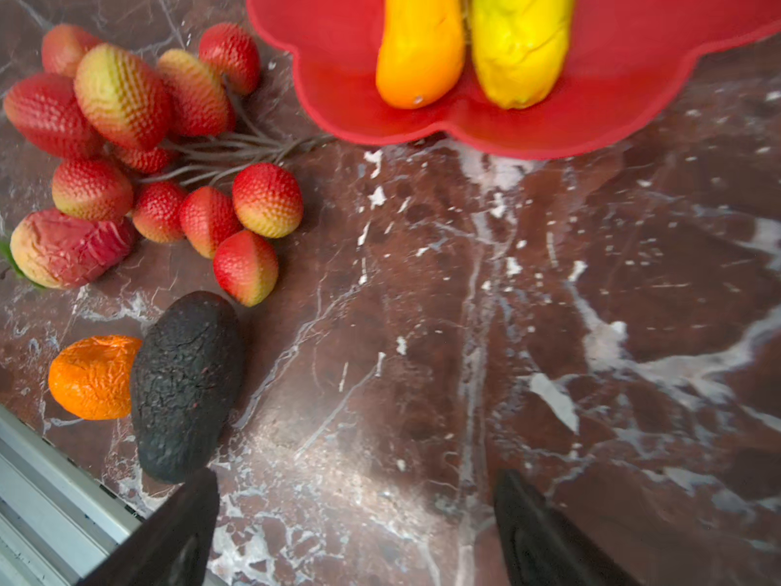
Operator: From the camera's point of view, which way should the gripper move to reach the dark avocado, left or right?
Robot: left
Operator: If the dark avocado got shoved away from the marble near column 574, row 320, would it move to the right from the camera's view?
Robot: no
